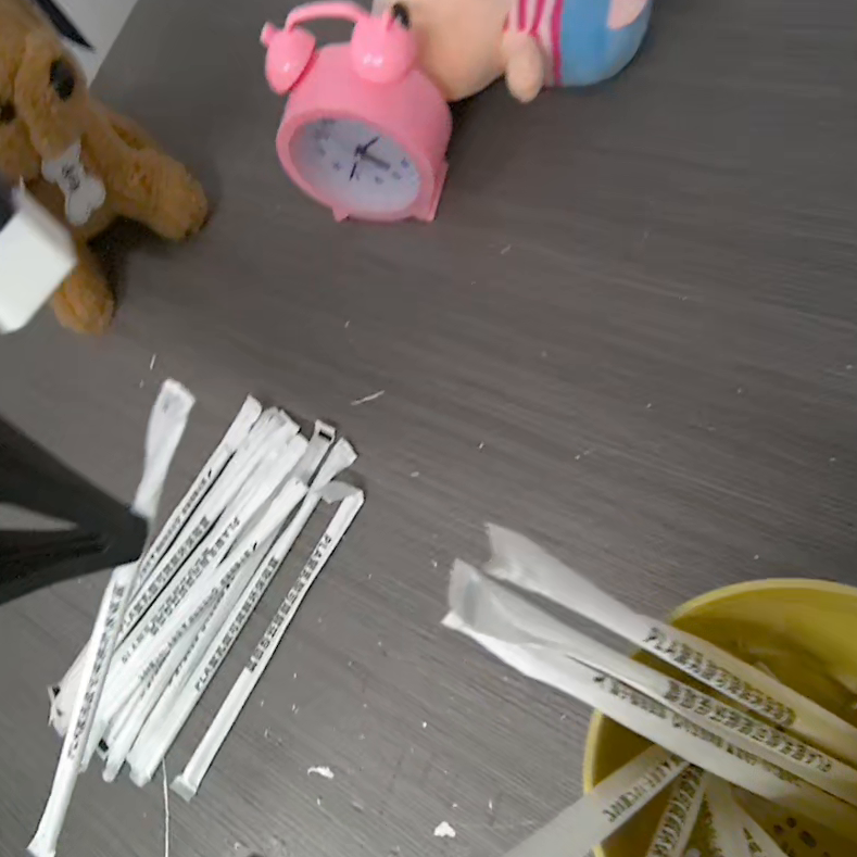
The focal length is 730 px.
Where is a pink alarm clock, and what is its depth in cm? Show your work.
Location: (369, 118)
Edges: (281, 123), (445, 101)
Apparent span = √((445 − 281)² + (123 − 101)²) = 165 px
True span ≈ 9.7 cm
Depth = focal length × true span ÷ apparent span = 730 × 9.7 ÷ 165 = 42.9 cm
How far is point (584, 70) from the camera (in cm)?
43.8
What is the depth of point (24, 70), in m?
0.436
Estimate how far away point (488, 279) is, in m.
0.463
